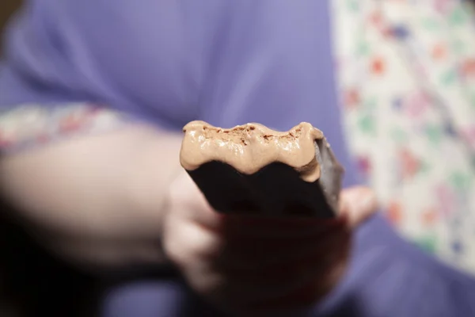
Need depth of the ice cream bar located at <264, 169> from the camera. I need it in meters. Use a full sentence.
The depth of the ice cream bar located at <264, 169> is 0.217m.

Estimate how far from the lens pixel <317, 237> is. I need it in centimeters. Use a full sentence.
From where the picture was taken, pixel <317, 237> is about 32.0cm away.

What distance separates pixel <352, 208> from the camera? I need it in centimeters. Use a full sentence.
Pixel <352, 208> is at a depth of 31.5cm.

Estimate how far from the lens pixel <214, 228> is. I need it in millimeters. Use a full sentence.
Measured from the camera, pixel <214, 228> is 314mm away.

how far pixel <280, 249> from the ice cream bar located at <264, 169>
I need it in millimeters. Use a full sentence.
In the real scene, pixel <280, 249> and the ice cream bar located at <264, 169> are separated by 114mm, point to point.

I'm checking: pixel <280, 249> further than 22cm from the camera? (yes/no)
Yes.

